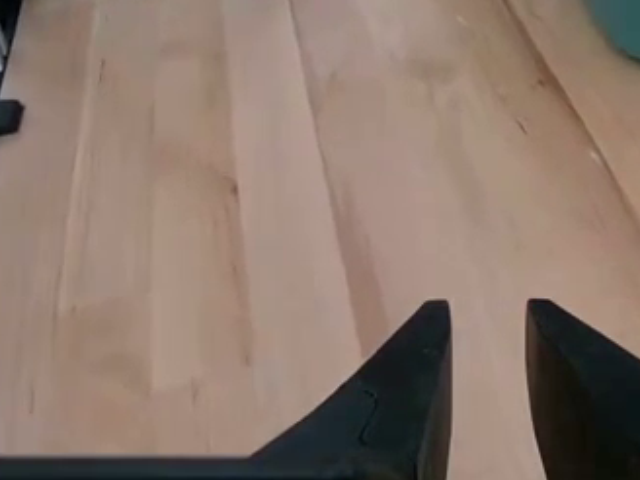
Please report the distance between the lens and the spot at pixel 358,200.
Roughly 12.6 inches.

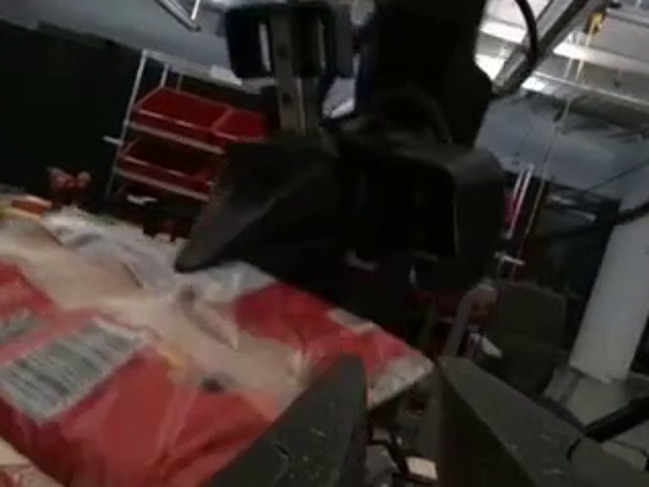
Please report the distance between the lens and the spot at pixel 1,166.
Roughly 153.9 inches.

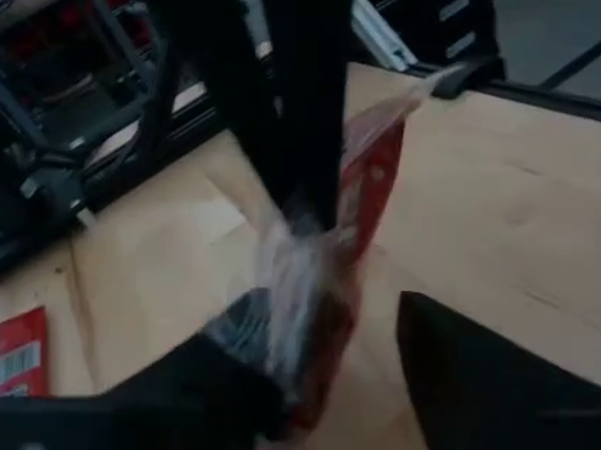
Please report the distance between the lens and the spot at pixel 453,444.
Roughly 3.1 inches.

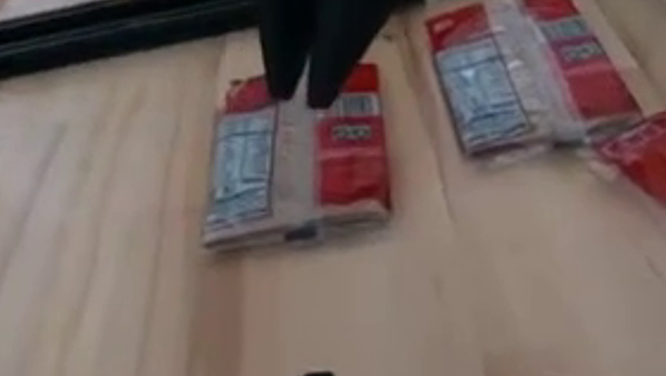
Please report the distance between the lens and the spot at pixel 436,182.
Roughly 17.1 inches.

